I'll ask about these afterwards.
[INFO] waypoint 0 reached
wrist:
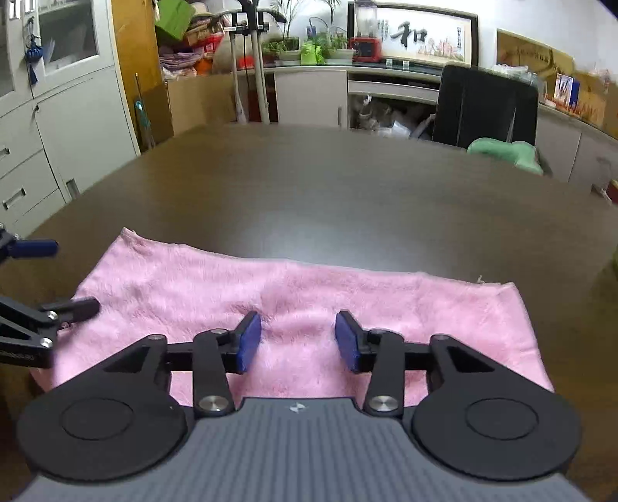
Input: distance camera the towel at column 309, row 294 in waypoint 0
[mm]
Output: 197 mm
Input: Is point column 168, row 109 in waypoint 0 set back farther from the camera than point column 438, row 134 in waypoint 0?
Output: yes
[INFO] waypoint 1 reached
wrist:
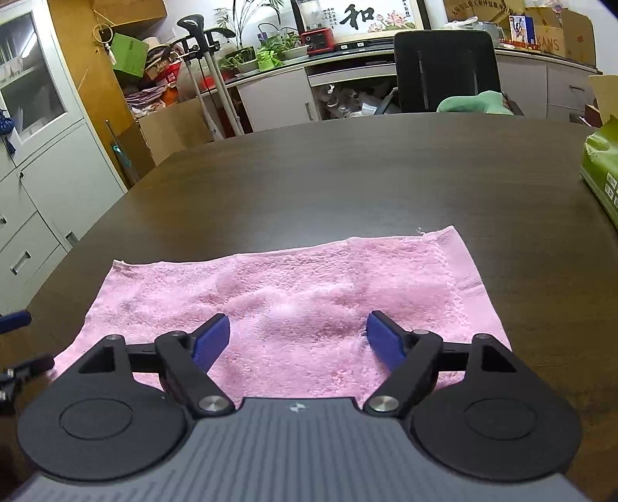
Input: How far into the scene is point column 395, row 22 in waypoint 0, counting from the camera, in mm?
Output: 1326 mm
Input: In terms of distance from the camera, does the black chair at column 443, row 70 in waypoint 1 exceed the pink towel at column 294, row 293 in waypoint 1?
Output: yes
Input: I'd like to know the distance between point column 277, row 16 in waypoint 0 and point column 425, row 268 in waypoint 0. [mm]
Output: 1530 mm
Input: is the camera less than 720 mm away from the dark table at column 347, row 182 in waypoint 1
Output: yes
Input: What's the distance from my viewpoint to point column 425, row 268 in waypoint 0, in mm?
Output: 214 mm
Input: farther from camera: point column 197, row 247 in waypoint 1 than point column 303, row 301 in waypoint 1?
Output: yes
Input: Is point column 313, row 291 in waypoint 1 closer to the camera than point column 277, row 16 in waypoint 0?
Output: yes
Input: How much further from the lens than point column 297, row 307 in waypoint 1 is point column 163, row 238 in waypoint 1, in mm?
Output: 138 mm
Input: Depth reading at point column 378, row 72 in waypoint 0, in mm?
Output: 1169 mm
